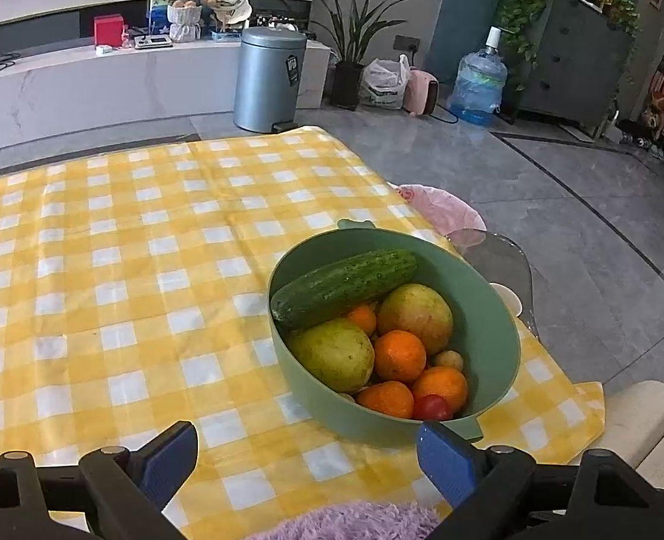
depth to the spot at (156, 55) ... 146.5cm
point-to-point distance the spot at (156, 55)–the spot at (559, 127) ... 268.8cm
the spot at (521, 159) depth ... 205.6cm
less depth (the spot at (42, 515) vs the spot at (121, 262)) ... The spot at (42, 515)
deeper of the spot at (317, 179) and the spot at (450, 426) ... The spot at (317, 179)
the spot at (121, 262) / the spot at (521, 159) distance ... 208.4cm
